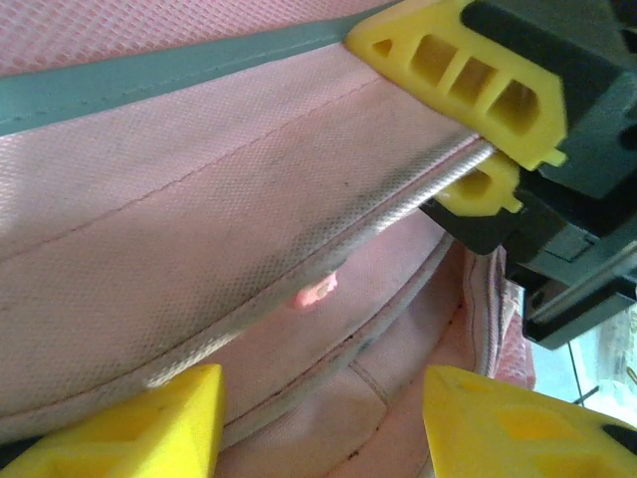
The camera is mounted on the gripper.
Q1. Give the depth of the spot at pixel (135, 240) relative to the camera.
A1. 3.1 inches

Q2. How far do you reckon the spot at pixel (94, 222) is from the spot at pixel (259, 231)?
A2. 1.3 inches

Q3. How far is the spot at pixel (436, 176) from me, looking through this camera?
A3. 3.4 inches

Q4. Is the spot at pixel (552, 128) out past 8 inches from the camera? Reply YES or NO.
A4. NO

